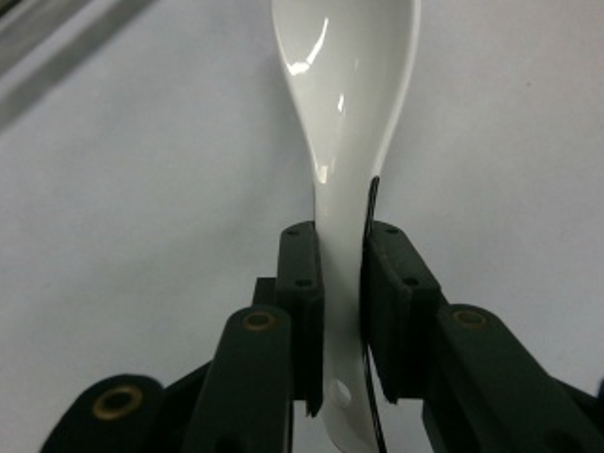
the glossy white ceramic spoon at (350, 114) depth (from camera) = 0.088 meters
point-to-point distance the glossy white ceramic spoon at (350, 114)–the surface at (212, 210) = 0.057 meters
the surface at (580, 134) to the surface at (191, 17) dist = 0.135 meters
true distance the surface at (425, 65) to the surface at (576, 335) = 0.103 meters
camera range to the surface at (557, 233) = 0.136 meters
